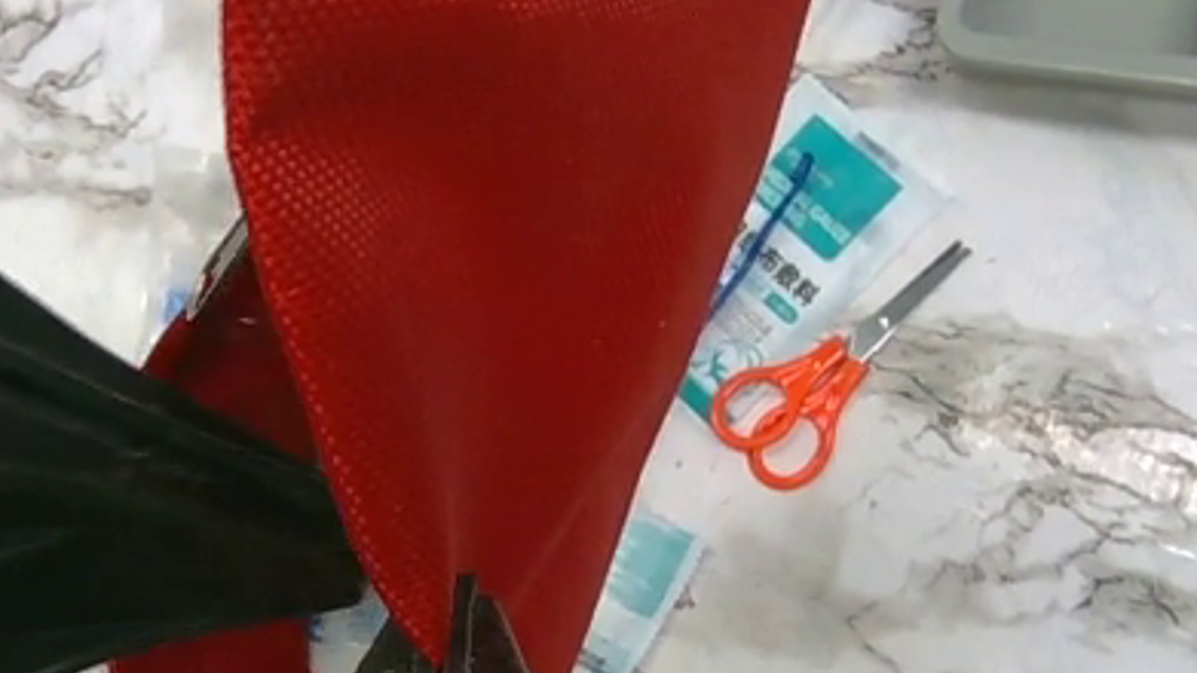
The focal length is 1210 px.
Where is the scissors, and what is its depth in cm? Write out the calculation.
Pixel: (815, 383)
Endpoints: (747, 451), (957, 241)
Size in pixels = √((957 - 747)² + (451 - 241)²) = 297 px
True size ≈ 8.8 cm
Depth = focal length · true size / size in pixels = 1210 · 8.8 / 297 = 35.9 cm
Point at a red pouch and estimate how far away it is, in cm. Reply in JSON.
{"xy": [503, 114], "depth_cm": 11.6}
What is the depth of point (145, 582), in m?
0.148
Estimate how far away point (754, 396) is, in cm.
37.2
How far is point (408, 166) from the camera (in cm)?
10.7
